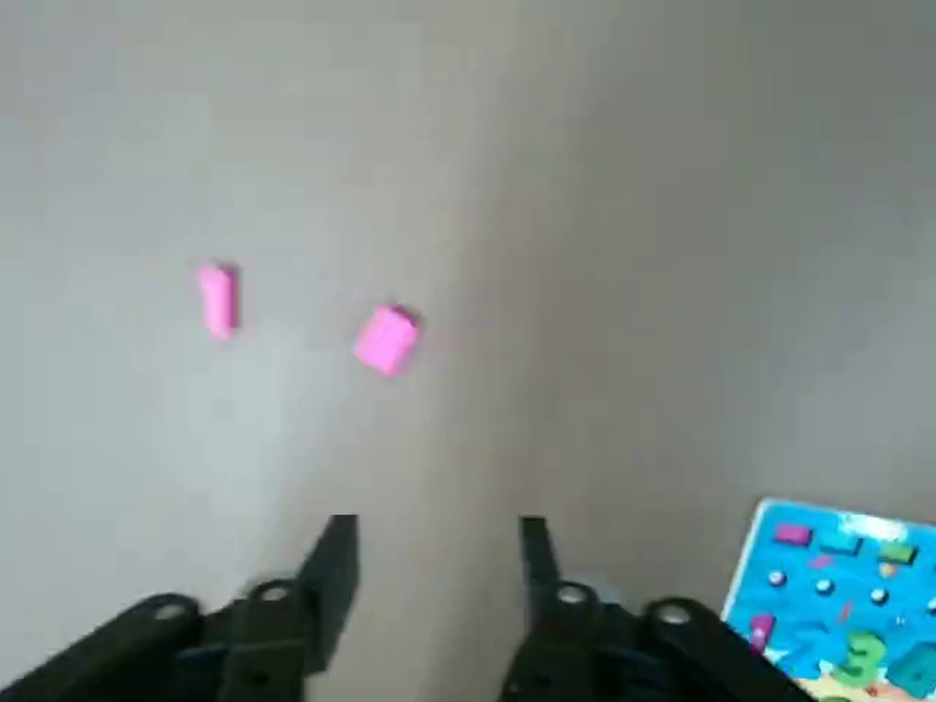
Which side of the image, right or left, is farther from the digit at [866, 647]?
Left.
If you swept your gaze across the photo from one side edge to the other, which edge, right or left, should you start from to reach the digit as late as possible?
Left.
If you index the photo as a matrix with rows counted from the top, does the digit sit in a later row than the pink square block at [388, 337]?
Yes.
